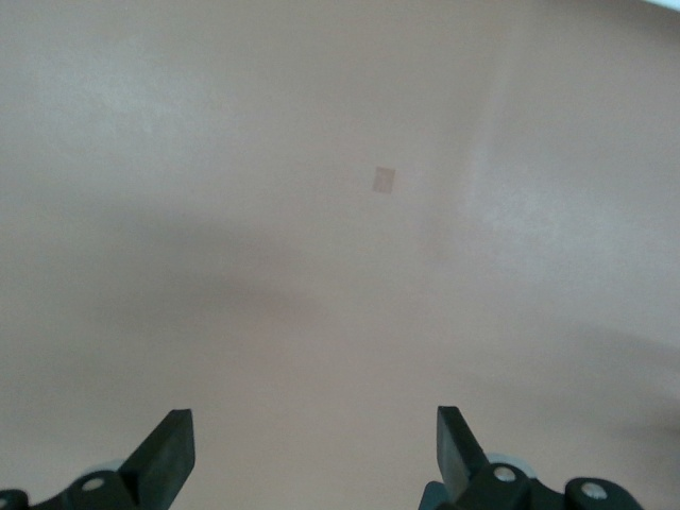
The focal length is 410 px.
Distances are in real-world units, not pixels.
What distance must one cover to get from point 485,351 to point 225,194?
1.241 feet

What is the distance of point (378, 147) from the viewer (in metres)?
0.495

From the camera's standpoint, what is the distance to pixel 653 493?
53.0 centimetres

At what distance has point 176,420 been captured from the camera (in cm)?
13.8

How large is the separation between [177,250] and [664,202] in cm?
59.7

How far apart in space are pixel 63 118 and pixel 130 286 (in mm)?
222

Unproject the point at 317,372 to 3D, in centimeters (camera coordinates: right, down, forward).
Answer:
(-3.4, 14.5, 52.9)

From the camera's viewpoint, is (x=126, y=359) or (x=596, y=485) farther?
(x=126, y=359)

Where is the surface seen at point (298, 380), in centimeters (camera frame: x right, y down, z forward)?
(-5.8, 15.6, 53.1)

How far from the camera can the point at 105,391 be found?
541mm

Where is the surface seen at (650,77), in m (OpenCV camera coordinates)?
(0.356, -0.212, 0.473)

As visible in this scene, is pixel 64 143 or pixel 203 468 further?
pixel 203 468

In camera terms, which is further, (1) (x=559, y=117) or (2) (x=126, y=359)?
(2) (x=126, y=359)

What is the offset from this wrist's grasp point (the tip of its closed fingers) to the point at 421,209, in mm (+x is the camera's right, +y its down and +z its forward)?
(105, -123, 337)

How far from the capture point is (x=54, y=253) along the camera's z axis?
523 mm

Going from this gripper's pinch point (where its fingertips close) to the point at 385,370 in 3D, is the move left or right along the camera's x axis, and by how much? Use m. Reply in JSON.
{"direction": "right", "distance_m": 0.064}

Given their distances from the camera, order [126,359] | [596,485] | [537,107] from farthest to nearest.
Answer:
1. [126,359]
2. [537,107]
3. [596,485]

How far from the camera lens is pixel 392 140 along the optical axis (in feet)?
1.618

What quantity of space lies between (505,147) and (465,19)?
0.504ft

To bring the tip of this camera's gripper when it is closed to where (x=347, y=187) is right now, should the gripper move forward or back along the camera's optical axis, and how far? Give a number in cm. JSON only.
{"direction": "forward", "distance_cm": 33.8}

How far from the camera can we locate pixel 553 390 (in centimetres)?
52.0

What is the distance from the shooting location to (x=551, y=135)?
485 millimetres

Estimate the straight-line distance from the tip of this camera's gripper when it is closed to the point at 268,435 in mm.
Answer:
422

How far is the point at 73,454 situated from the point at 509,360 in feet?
1.939

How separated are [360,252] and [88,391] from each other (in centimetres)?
40.5

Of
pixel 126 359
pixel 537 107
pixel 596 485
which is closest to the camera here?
pixel 596 485

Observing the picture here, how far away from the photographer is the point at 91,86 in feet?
1.632
